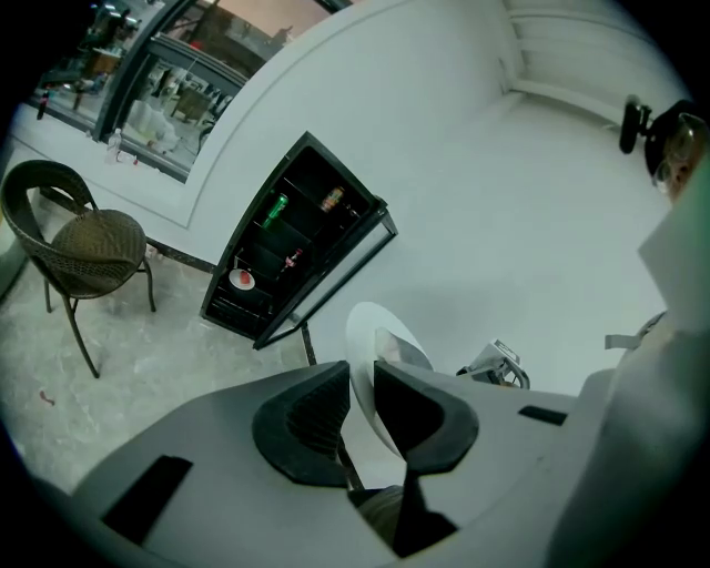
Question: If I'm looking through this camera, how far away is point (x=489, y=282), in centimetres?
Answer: Close to 57.3 centimetres.

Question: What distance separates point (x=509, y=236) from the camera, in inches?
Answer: That's 21.7 inches.

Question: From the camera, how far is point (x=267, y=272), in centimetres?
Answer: Depth: 94.0 centimetres.

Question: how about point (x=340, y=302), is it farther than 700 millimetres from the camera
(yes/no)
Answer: Yes.

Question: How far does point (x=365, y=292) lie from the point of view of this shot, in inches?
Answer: 37.7 inches or so.

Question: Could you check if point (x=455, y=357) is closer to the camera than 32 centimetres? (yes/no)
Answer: No.

